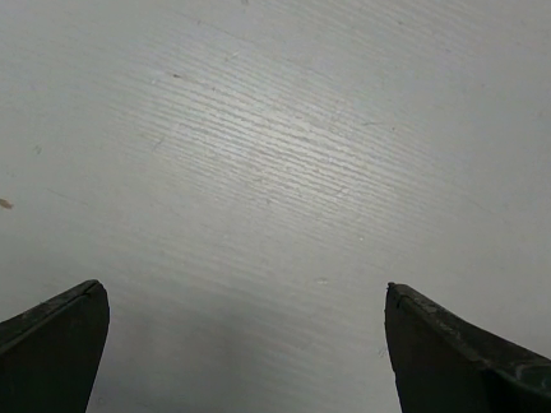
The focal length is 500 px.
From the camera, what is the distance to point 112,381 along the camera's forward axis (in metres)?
0.24

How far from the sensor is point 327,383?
0.825ft

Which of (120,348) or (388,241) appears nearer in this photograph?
(120,348)

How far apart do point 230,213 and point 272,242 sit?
1.00 inches

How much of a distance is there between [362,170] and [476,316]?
99mm

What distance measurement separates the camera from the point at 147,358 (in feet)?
0.79

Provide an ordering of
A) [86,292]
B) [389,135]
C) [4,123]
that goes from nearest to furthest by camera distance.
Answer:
[86,292], [4,123], [389,135]

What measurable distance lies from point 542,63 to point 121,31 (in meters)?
0.22

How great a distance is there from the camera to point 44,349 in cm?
10.4

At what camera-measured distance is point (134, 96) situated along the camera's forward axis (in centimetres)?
24.3

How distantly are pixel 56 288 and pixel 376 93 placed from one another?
18.5 centimetres

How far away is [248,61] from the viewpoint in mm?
251

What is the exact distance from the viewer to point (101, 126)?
240mm

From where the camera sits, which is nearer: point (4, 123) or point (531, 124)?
point (4, 123)

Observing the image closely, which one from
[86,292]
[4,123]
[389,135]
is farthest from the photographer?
[389,135]

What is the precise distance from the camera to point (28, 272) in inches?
9.16

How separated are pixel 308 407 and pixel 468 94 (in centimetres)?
18.2

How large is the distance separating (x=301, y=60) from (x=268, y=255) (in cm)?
9.9

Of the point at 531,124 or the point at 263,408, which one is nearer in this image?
the point at 263,408

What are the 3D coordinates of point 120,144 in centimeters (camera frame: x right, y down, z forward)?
(-7.5, -3.0, 24.1)

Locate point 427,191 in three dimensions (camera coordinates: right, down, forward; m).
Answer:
(0.079, -0.007, 0.262)

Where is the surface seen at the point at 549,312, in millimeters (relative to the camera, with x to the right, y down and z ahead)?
(148, 58, 270)

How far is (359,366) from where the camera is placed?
25.4 cm
